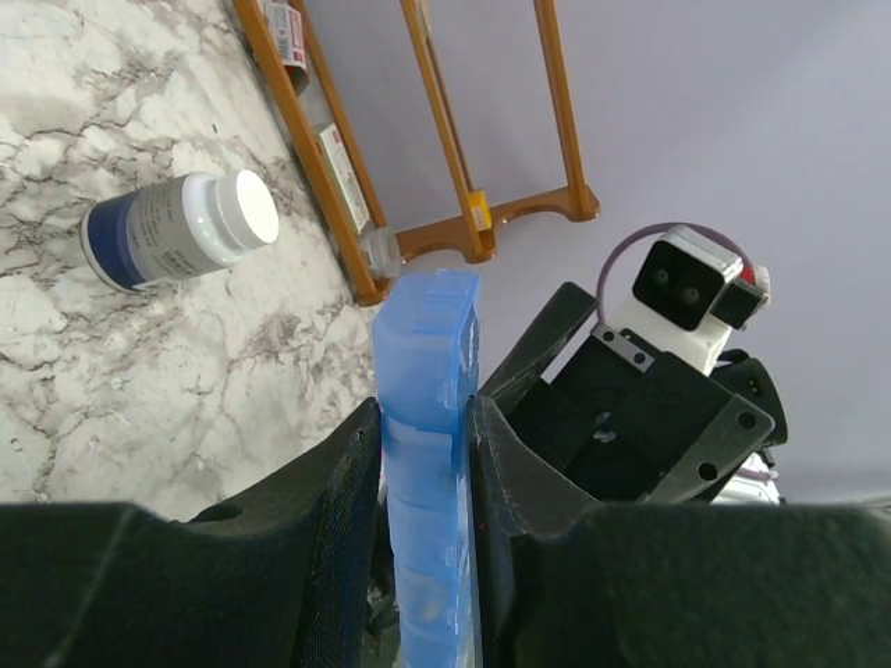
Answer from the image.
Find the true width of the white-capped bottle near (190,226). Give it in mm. around 47 millimeters
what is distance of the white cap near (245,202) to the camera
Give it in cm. around 26.7 centimeters
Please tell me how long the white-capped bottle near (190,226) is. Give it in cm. around 9.6 centimeters
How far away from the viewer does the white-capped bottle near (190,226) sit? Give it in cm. around 26.1 centimeters
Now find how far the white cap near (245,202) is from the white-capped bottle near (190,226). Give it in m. around 0.029 meters
